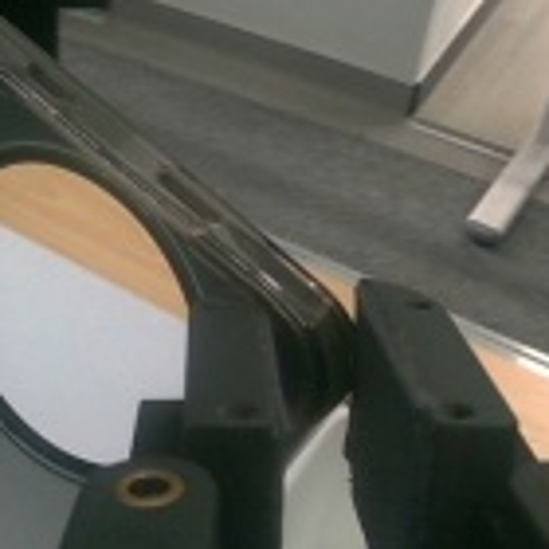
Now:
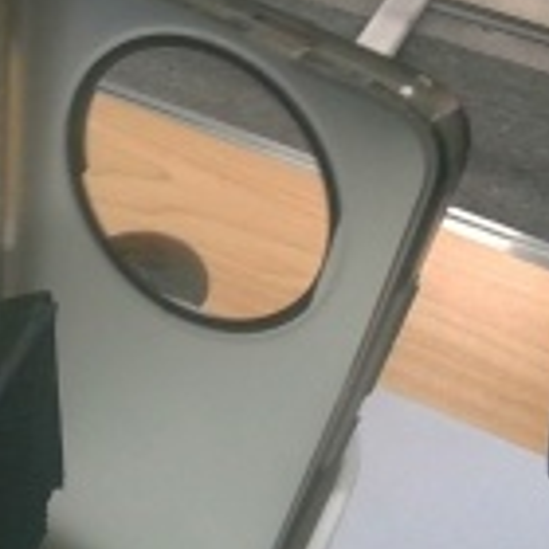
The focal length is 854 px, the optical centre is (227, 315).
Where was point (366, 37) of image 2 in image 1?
[488, 200]
